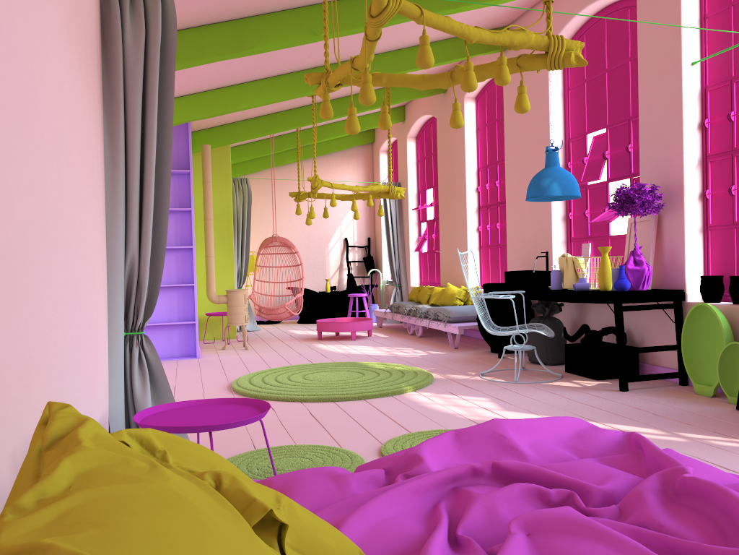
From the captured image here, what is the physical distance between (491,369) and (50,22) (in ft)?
16.2

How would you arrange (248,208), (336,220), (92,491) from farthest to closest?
(336,220) → (248,208) → (92,491)

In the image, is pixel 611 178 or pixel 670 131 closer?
pixel 670 131

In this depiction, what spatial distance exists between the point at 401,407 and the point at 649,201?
2786 millimetres

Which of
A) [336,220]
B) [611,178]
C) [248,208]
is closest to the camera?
[611,178]

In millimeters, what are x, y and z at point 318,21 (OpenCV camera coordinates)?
(-437, -2258, 5491)

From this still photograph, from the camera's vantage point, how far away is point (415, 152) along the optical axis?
1214 centimetres

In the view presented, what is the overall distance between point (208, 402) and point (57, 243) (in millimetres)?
1307

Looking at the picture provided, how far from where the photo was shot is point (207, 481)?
1244mm

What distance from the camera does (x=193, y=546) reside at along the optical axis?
0.82 m

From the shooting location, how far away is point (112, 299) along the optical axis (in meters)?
3.34

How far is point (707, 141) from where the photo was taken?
214 inches

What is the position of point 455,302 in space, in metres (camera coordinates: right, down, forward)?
(1.24, 0.25, 9.23)

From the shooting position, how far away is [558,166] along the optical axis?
6163 mm

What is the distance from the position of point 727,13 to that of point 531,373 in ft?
11.5

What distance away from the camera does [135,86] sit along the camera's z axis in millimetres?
3450

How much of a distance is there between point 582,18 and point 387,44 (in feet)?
7.08

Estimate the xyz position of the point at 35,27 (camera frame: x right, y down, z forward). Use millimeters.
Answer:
(-974, -748, 1864)

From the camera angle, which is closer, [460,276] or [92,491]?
[92,491]

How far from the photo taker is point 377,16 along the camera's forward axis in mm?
3355

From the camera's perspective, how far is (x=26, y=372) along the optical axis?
1622 mm

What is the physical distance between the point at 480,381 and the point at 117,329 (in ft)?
11.6

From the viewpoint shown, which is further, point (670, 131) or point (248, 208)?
point (248, 208)
